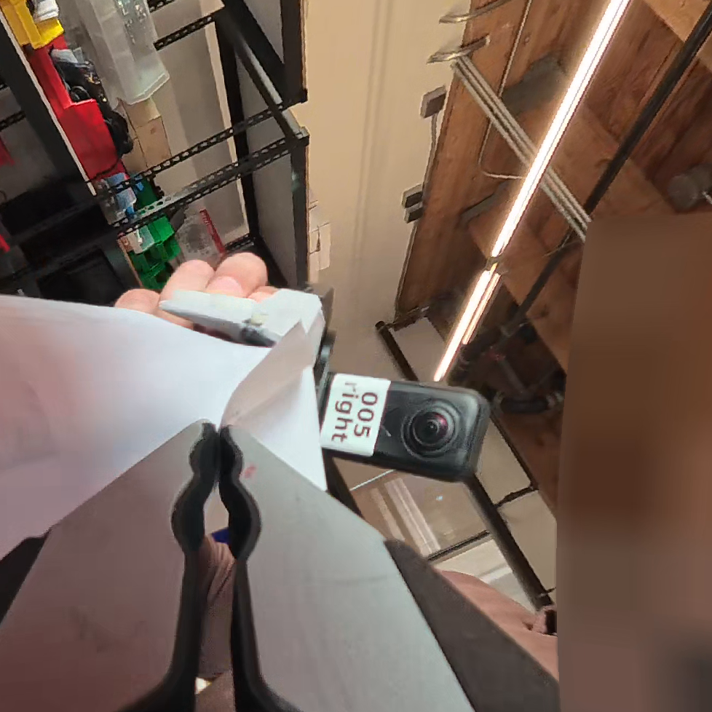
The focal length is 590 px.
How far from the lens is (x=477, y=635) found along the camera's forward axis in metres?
0.08

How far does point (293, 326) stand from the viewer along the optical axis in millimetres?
200

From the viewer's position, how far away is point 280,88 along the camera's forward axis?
74.03 inches

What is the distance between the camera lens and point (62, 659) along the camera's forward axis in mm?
61

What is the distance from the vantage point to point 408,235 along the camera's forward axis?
4333mm

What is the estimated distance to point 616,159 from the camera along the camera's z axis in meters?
2.74

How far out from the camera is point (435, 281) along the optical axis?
16.432 feet

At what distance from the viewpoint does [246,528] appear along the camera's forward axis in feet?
0.33

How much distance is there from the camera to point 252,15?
1993 millimetres
